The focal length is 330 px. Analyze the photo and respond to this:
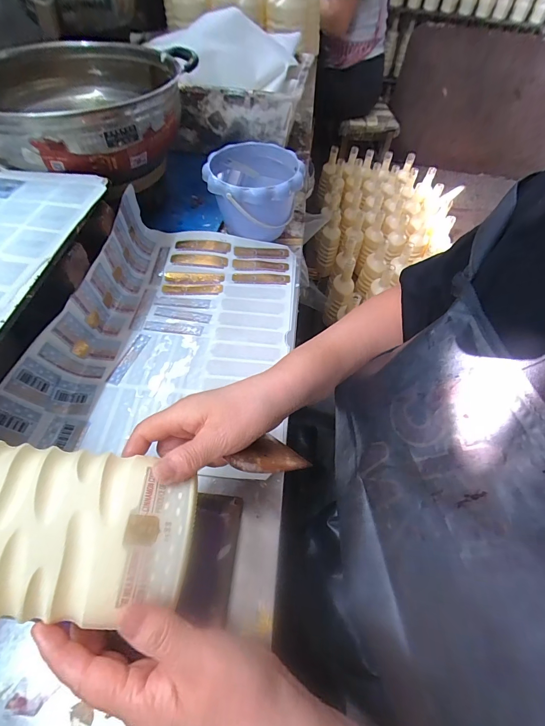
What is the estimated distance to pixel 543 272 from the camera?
191 millimetres

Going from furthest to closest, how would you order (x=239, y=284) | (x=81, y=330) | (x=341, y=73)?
(x=341, y=73) > (x=239, y=284) > (x=81, y=330)

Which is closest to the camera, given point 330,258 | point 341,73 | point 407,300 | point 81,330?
point 407,300

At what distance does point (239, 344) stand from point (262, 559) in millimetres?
258

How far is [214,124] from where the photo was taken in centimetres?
67.7

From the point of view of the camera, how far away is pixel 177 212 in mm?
621

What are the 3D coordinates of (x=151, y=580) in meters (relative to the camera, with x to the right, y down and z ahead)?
(-0.077, 0.137, 0.211)

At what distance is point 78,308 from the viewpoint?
16.20 inches

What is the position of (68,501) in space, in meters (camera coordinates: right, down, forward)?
(-0.129, 0.088, 0.211)

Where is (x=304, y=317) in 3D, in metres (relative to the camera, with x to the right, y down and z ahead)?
(0.108, -0.156, 1.134)

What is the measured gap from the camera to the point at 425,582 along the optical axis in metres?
0.189

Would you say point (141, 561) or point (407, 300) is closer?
point (141, 561)

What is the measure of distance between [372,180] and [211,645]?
66.23 inches

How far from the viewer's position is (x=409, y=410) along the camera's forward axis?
22.2 centimetres

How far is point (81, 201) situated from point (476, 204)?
2.287m

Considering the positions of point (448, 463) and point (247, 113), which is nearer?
point (448, 463)

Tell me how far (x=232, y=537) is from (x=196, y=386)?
186 mm

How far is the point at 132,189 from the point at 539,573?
0.596 m

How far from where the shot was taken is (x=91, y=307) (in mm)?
430

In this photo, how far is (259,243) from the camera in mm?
567

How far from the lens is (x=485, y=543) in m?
0.173

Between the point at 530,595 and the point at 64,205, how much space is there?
21.35 inches

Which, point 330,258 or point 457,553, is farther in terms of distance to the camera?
point 330,258
